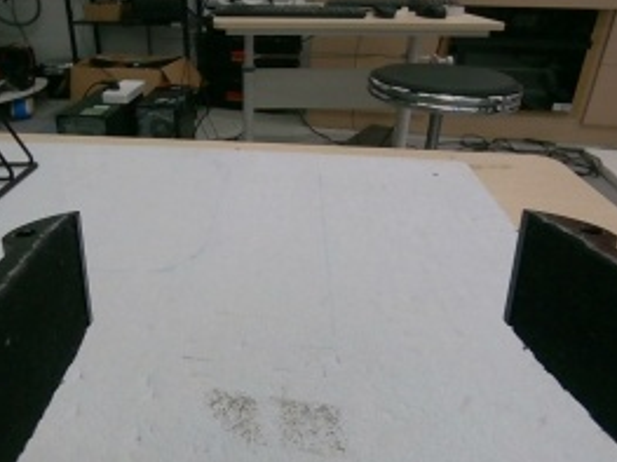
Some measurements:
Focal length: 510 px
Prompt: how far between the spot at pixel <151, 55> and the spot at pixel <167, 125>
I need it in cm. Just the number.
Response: 169.3

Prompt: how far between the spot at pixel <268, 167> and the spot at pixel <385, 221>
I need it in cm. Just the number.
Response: 11.7

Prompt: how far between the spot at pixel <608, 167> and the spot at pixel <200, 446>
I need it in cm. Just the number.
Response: 246.3

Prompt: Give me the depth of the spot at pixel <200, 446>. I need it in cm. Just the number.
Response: 17.8

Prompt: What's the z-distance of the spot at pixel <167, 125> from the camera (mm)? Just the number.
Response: 1735

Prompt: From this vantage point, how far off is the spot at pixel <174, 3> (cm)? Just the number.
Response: 284.4

